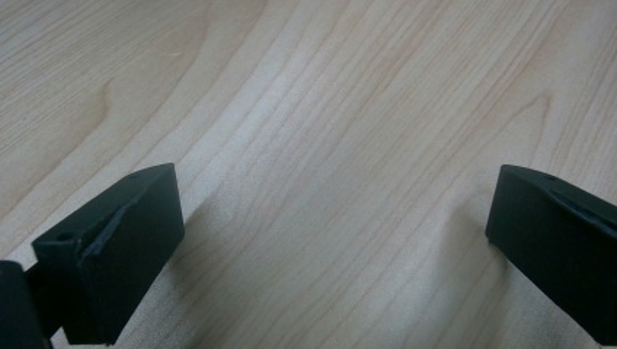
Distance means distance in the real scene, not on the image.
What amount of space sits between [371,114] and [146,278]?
0.341 ft

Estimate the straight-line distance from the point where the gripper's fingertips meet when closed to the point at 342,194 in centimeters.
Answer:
1.5

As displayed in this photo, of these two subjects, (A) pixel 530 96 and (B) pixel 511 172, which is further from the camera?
(A) pixel 530 96

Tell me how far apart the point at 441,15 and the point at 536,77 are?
0.053 m

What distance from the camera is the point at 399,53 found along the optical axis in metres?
0.149

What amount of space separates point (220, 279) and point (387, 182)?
0.073m

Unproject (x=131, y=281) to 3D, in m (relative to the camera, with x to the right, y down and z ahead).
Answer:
(-0.039, 0.023, 0.069)

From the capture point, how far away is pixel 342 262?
0.115 meters

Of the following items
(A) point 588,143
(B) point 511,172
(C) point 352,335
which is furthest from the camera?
(A) point 588,143

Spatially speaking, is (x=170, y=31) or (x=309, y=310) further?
(x=170, y=31)

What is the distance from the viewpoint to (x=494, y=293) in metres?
0.111

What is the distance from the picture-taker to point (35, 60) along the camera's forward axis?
0.146m

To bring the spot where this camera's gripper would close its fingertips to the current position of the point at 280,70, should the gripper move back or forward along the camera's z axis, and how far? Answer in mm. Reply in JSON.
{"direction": "forward", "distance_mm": 33}

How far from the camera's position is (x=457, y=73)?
0.475 feet

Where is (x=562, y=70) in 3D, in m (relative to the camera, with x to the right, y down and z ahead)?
(0.117, -0.048, 0.145)

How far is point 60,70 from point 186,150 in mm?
75

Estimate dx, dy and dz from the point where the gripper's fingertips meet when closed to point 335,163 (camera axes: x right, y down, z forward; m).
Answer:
(0.001, -0.007, 0.018)

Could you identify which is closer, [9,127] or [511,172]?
[511,172]

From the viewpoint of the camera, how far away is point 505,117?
0.136 metres

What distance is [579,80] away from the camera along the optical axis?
0.142 m

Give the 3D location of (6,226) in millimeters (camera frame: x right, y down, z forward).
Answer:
(-115, 20, 119)

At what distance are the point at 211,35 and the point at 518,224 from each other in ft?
0.481

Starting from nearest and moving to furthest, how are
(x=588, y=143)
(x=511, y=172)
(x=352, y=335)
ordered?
(x=511, y=172)
(x=352, y=335)
(x=588, y=143)

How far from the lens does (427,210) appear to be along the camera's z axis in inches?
4.80

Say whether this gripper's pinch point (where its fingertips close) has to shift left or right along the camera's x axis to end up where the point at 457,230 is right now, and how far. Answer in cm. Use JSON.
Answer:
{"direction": "right", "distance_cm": 4.6}

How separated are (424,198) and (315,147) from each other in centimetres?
4.8

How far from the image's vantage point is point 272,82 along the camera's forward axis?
0.467 feet
